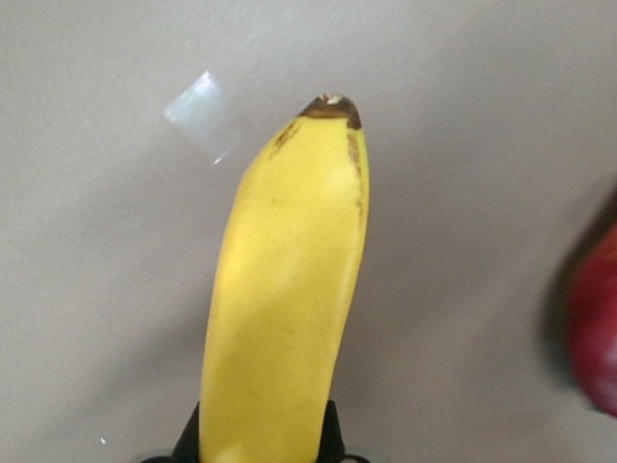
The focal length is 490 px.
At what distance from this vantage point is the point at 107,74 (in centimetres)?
19.1

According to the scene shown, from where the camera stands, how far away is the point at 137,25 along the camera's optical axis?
0.188m

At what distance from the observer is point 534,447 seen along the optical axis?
0.250 m

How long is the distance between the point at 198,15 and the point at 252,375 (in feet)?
0.477

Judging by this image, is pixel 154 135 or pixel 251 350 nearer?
pixel 251 350

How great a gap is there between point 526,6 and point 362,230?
0.494 ft

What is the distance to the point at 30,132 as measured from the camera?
0.635ft

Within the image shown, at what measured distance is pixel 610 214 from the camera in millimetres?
221

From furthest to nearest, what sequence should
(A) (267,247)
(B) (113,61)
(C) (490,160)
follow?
(C) (490,160), (B) (113,61), (A) (267,247)

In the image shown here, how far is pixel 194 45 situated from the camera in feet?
0.628

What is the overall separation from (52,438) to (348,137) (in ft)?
0.704

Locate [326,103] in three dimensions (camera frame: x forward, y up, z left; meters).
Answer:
(0.111, 0.029, -0.004)

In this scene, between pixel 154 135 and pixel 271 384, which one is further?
pixel 154 135

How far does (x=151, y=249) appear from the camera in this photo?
0.209 m

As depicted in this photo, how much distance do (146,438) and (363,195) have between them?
18.8 centimetres

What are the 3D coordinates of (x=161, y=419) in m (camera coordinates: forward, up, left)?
(0.229, -0.090, 0.070)

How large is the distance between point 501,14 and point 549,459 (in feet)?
0.718

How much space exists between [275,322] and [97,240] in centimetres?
13.2

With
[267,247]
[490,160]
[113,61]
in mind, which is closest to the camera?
[267,247]

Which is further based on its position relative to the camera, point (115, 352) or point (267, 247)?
point (115, 352)

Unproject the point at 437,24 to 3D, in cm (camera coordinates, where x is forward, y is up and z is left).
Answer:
(19.8, 8.3, -5.1)

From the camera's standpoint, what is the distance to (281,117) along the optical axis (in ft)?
0.659

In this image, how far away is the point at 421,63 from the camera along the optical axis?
20.1 cm
